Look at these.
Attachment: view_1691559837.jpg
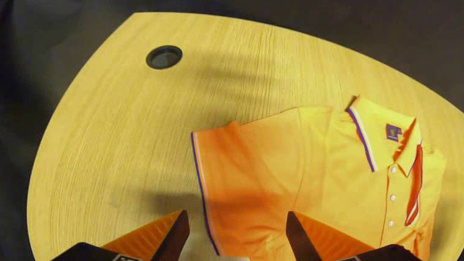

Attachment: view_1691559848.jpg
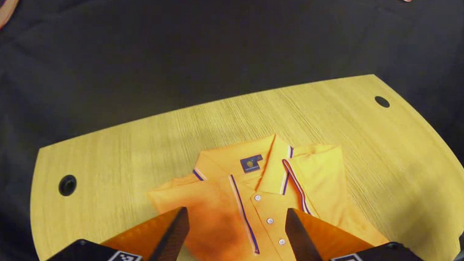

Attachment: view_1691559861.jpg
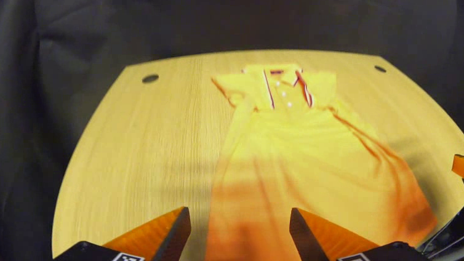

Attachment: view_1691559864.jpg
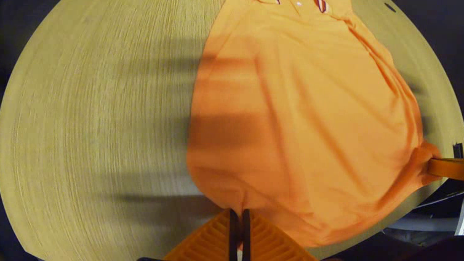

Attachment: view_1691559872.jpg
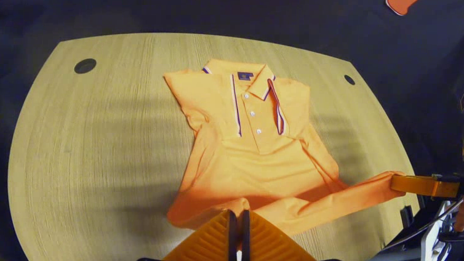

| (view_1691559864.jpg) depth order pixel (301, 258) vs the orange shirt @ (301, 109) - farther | orange shirt @ (301, 109) |
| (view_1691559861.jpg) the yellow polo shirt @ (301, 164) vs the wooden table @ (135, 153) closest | yellow polo shirt |
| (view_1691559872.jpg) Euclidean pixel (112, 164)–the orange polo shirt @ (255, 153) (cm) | 25.9 |
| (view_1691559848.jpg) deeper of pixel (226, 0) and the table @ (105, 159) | table @ (105, 159) |
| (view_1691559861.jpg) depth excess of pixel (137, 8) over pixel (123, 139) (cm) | 12.7 |
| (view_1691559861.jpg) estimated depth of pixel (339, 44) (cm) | 58.3 |
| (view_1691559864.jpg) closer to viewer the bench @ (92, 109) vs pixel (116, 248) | pixel (116, 248) |
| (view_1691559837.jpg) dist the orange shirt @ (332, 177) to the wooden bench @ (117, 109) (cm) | 29.1 |
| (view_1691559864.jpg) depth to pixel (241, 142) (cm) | 18.7 |
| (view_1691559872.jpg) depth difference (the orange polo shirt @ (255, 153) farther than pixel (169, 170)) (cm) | 6.0 |
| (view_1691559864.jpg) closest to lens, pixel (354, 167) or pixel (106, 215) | pixel (106, 215) |
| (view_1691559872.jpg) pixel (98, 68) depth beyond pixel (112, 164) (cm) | 9.7 |
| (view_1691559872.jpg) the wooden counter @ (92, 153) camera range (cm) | 28.0 |
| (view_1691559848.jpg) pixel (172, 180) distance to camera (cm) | 32.8 |
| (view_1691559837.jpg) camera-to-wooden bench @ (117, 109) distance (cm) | 22.8 |
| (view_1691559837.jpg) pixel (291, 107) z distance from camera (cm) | 25.0 |
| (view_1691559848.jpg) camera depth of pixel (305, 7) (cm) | 30.1 |
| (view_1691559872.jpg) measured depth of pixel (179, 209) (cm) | 27.1 |
